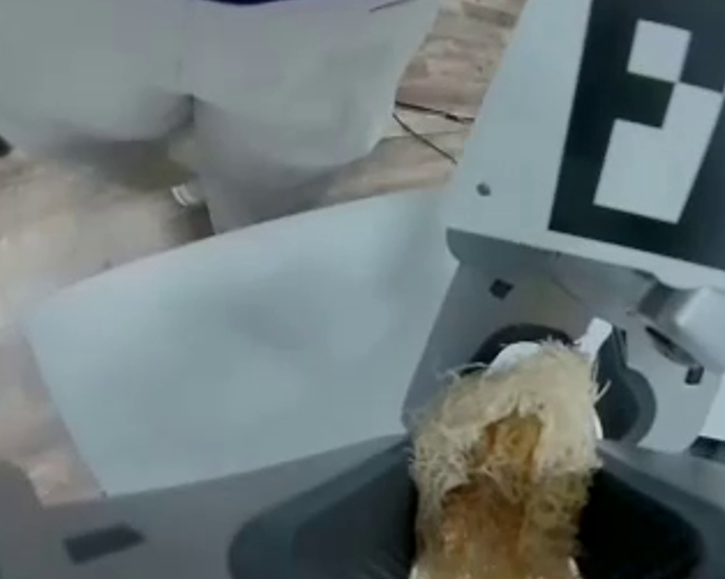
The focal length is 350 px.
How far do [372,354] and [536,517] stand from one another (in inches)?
10.42

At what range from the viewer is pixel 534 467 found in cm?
6.2

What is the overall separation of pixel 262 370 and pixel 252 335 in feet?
0.092

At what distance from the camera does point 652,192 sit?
2.48 inches

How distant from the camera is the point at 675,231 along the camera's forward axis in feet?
0.210

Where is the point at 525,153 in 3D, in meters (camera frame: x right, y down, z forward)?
(0.040, -0.036, 0.078)

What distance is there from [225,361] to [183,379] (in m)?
0.033

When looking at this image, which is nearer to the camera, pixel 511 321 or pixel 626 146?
pixel 626 146

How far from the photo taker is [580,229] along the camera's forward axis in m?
0.079

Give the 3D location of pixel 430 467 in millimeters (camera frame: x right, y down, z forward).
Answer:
(14, 42, 77)

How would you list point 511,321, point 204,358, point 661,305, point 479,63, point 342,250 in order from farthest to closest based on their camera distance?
1. point 479,63
2. point 342,250
3. point 204,358
4. point 511,321
5. point 661,305

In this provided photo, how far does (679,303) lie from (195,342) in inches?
11.42

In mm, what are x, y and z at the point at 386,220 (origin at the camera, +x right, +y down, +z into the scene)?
(21, -64, 325)

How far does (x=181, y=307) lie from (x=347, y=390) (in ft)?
0.491

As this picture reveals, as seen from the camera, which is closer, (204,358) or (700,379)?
(700,379)

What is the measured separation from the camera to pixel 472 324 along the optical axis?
133 mm

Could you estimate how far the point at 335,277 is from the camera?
30.8 centimetres

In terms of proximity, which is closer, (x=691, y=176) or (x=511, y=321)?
(x=691, y=176)

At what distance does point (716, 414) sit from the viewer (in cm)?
87.1

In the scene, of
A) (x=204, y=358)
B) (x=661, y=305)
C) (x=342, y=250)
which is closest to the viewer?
(x=661, y=305)

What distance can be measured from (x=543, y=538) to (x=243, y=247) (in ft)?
0.870

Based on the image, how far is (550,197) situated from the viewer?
8.0 centimetres

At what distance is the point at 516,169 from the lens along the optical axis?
0.269ft
